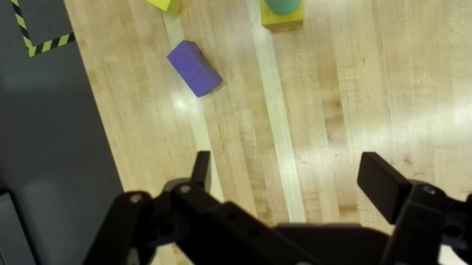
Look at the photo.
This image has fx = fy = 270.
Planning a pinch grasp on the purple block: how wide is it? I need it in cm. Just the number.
4.2
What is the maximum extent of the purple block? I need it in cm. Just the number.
8.0
